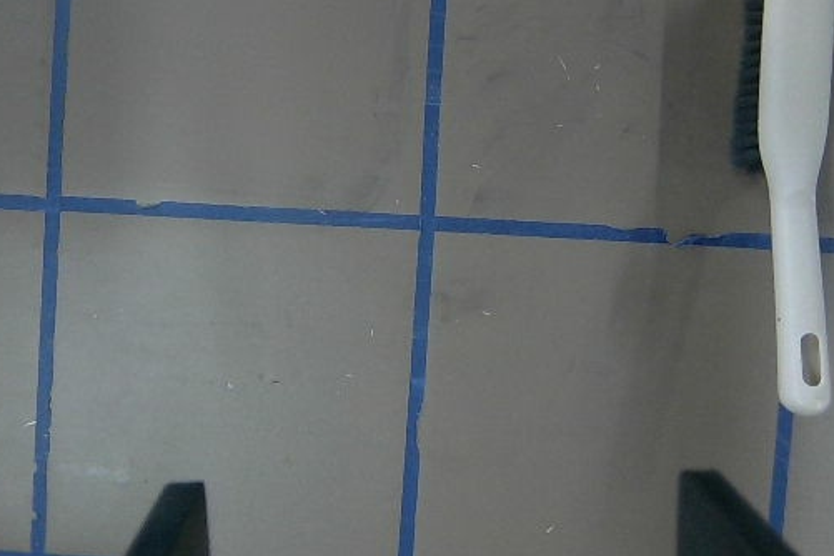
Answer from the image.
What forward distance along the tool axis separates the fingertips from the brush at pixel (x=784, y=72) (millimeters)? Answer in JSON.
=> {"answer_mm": 291}
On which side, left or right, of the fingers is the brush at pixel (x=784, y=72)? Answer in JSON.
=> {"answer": "right"}
